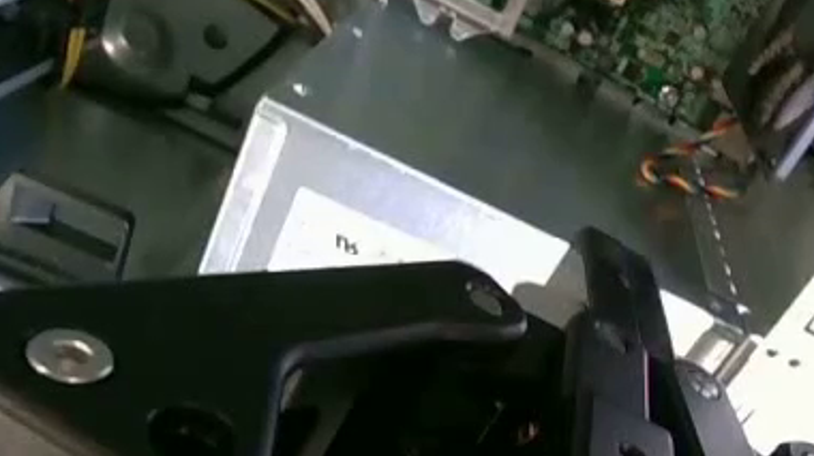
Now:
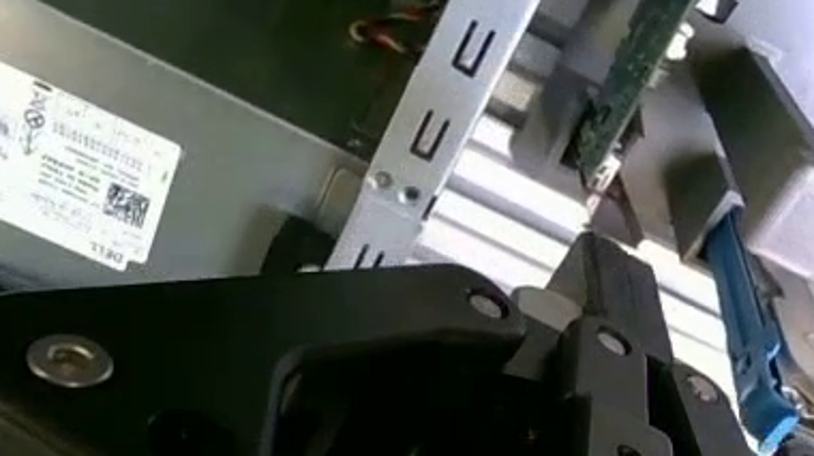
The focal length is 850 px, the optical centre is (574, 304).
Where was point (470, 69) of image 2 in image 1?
out of view
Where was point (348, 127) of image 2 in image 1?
[700, 290]
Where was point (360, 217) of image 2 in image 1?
[740, 383]
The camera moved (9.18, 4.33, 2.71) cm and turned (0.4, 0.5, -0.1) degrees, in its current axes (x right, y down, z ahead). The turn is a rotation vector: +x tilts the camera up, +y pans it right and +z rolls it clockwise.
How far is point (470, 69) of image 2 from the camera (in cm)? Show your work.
Same point in image 1: out of view, so can't triangulate
Estimated depth ≈ 18.0 cm
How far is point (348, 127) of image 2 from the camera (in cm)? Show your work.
Same point in image 1: (700, 290)
Lens distortion: small
Without the rotation = (700, 290) rotated by (-0.4, -0.5, 0.1) degrees = (692, 296)
Disparity in x = 692 - 348 = 344 px
Pixels from centre = 692 - 574 = 118 px
Depth = (focal length * move right - pixels from centre * move ahead) / disparity = (850 * 9.18 - 118 * 2.71) / 344 = (7803 - 319.78) / 344 = 7483.22 / 344 = 21.8 cm
